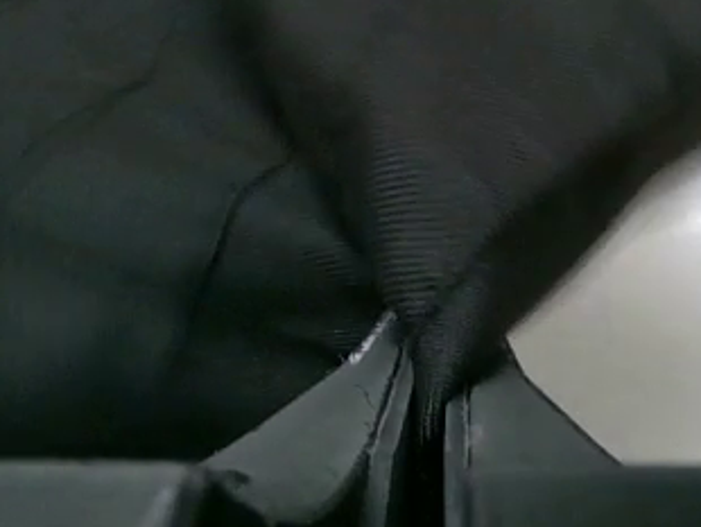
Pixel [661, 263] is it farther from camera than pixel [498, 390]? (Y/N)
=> Y
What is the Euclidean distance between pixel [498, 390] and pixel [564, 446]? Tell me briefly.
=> Close to 0.018m.
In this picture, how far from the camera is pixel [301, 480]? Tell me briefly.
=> 0.079m.
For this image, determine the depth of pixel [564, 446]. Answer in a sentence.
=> That's 0.086m.
